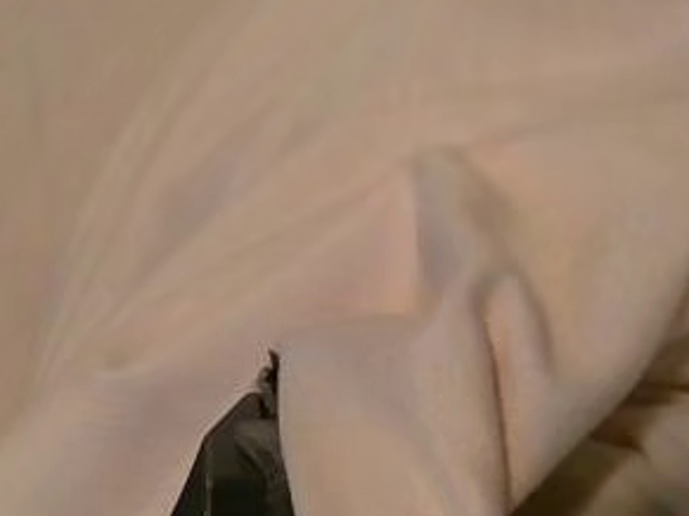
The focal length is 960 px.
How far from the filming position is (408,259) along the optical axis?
0.112 meters

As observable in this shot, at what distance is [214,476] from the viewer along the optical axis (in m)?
0.074

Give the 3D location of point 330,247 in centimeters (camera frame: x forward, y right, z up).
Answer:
(13.0, -0.2, 0.2)

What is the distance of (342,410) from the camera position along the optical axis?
0.252 feet

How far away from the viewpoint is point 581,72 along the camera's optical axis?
0.172 meters

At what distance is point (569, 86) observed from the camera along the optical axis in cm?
17.0

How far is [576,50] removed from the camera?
0.178 meters

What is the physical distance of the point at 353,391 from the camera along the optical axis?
79 mm

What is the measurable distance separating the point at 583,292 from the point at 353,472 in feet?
0.126

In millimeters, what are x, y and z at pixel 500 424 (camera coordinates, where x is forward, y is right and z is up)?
(86, 13, -14)

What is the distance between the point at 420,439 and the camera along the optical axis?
0.074m

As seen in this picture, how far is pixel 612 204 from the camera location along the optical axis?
111 millimetres

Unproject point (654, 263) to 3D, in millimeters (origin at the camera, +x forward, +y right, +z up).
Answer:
(104, 31, -1)
